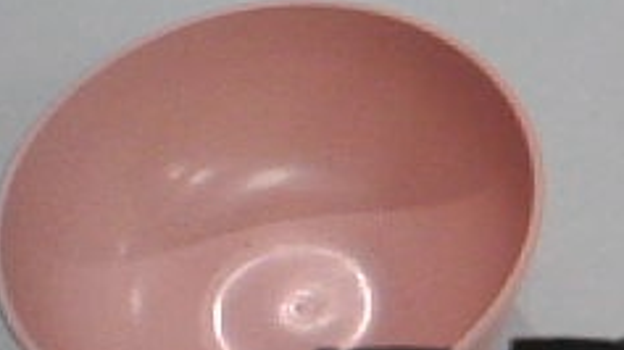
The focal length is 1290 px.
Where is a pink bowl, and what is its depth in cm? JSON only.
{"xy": [280, 185], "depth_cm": 37.2}
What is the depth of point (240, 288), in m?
0.36
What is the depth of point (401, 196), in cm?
36.4
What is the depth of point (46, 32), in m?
0.45
